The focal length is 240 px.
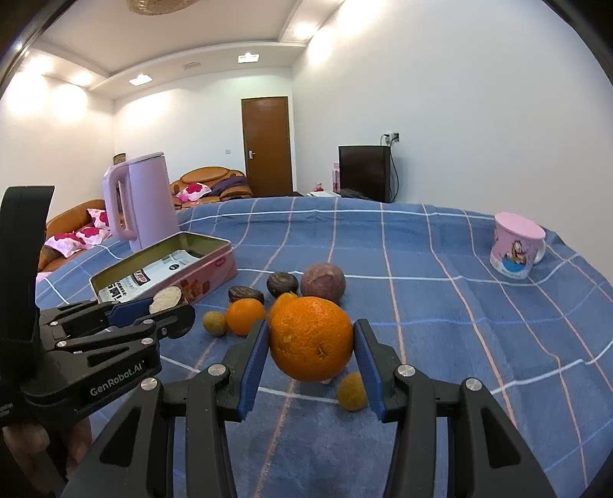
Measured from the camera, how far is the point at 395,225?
40.8 cm

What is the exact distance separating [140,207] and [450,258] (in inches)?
24.14

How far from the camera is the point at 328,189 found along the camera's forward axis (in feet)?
9.753

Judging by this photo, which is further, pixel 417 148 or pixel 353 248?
pixel 417 148

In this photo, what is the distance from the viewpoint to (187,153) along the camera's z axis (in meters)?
3.518

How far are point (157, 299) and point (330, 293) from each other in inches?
6.48

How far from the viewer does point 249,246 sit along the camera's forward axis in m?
0.423

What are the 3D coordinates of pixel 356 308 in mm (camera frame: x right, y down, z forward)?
(52, 49, 253)

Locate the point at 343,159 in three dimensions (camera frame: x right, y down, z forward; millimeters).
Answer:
(320, -969, 2038)

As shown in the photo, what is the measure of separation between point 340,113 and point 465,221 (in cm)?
237.7

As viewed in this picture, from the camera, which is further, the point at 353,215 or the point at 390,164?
the point at 390,164

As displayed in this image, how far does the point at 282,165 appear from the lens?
4.212 m

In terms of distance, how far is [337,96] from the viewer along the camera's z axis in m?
2.125

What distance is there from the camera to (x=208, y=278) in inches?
11.25

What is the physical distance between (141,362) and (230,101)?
4.660m

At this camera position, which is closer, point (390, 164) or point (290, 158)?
point (390, 164)

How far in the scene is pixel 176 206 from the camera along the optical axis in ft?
9.558

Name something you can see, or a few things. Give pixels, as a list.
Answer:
- pink cartoon cup (515, 245)
